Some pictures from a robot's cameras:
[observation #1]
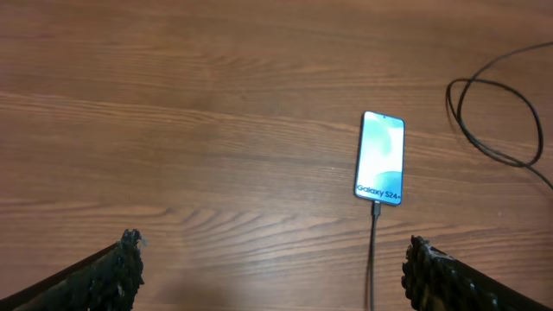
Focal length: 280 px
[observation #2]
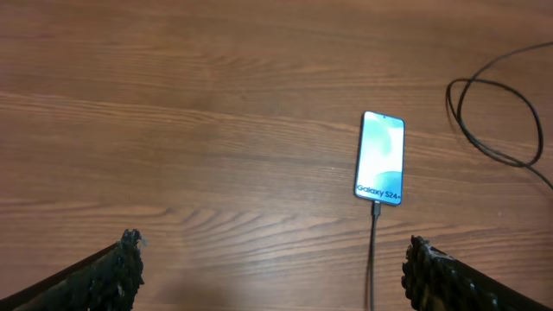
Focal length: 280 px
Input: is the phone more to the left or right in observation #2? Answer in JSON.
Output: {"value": "right"}
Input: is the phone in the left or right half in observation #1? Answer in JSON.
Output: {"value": "right"}
